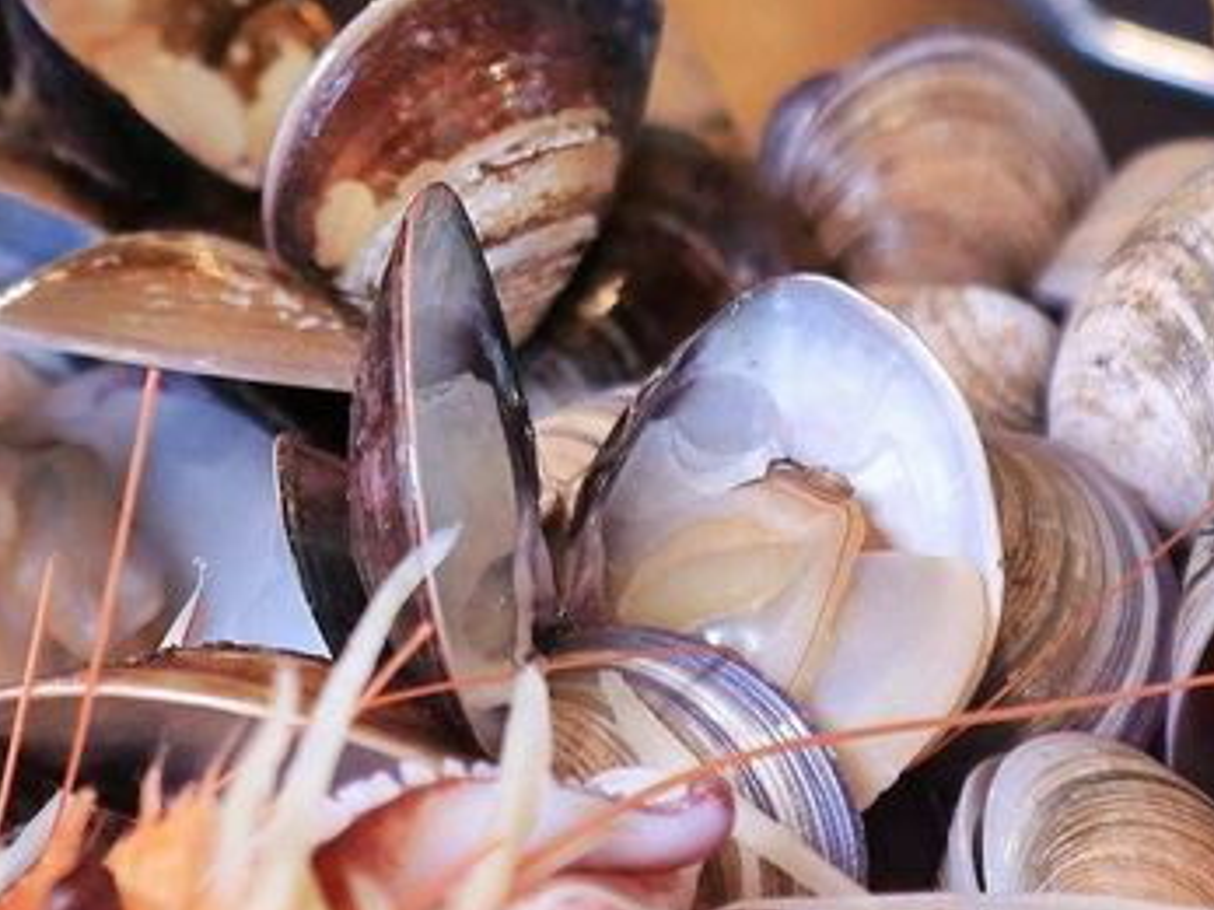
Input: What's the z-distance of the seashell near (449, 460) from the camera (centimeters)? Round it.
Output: 34 cm
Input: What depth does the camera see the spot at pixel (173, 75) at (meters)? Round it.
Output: 0.41 m
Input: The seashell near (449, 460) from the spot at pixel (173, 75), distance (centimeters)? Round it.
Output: 8 cm
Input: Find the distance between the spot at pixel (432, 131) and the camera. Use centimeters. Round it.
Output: 39 cm
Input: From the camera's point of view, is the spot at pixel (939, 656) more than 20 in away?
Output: nope
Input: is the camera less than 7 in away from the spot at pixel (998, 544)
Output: nope
